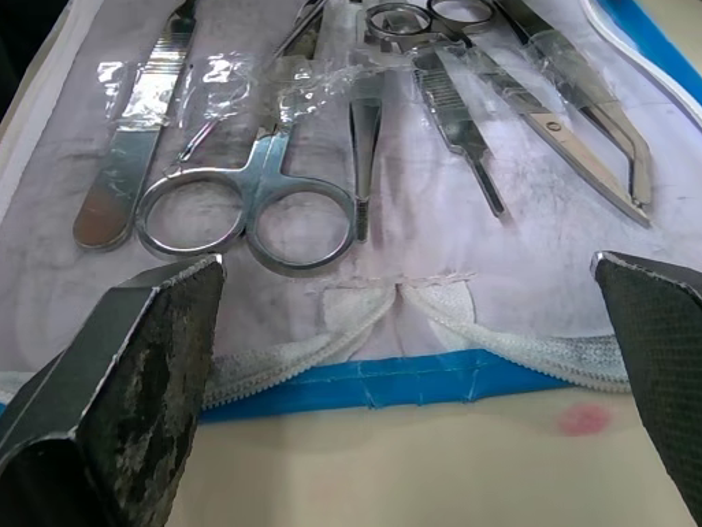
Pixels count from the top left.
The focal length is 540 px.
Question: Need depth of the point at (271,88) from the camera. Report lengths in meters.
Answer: approx. 0.135 m

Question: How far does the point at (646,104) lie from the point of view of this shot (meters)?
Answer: approx. 0.134 m

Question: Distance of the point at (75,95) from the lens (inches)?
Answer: approx. 5.2 in

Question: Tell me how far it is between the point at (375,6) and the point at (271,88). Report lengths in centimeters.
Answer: approx. 5.8 cm

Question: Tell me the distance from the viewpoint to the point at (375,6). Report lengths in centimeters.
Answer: approx. 16.8 cm

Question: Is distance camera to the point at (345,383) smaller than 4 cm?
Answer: nope

